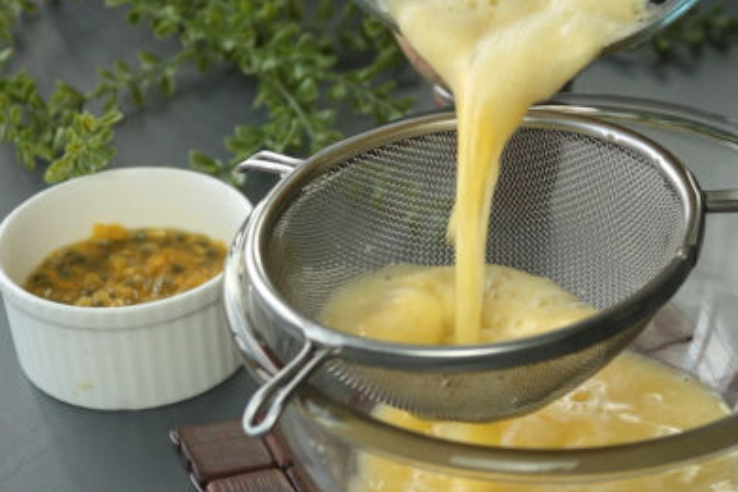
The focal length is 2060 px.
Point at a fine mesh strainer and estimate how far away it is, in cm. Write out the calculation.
Pixel: (402, 217)
Edges: (229, 308), (701, 217)
Apparent size = √((701 - 229)² + (308 - 217)²) = 481 px
True size ≈ 16.0 cm
Depth = focal length · true size / apparent size = 2060 · 16.0 / 481 = 68.5 cm
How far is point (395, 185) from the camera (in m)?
0.70
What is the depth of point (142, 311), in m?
0.72
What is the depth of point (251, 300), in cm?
62.2
